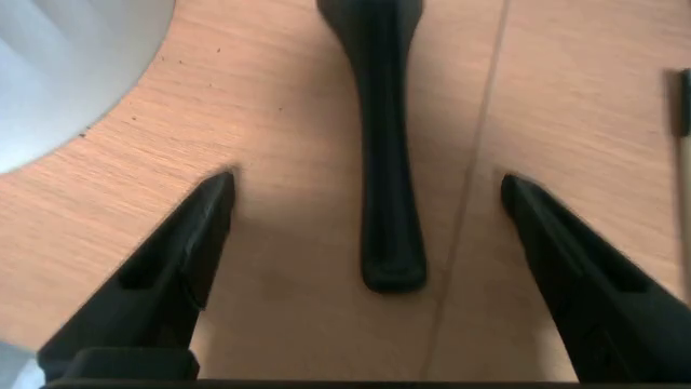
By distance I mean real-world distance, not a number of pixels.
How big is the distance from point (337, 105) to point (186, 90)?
0.206 feet

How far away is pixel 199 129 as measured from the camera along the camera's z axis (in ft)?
0.462

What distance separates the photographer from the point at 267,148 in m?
0.139

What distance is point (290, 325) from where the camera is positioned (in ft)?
0.404

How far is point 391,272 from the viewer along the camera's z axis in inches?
4.71

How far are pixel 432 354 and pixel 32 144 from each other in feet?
0.546

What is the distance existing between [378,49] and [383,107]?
0.082ft

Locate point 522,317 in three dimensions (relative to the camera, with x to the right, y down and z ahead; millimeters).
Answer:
(63, 44, 123)

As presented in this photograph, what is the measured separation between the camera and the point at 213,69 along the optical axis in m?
0.147

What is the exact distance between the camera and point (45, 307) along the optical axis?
0.125 m

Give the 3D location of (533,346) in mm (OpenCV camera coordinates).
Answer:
(66, 53, 120)

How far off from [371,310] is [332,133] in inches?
2.73

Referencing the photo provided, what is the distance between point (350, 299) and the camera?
0.125 metres

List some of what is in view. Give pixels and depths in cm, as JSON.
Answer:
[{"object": "black utensil", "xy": [385, 161], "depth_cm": 13.0}]

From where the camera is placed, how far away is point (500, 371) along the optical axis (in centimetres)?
11.9
